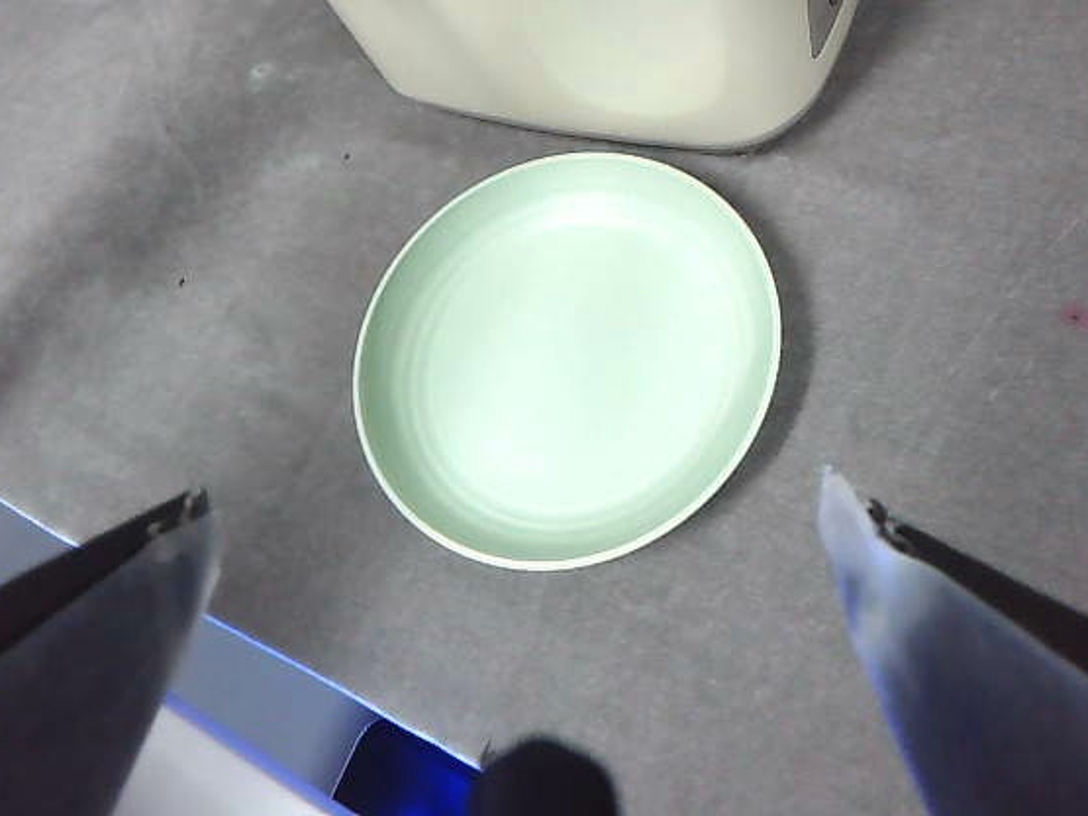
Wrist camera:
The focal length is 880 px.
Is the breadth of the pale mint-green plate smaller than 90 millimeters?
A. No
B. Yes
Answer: A.
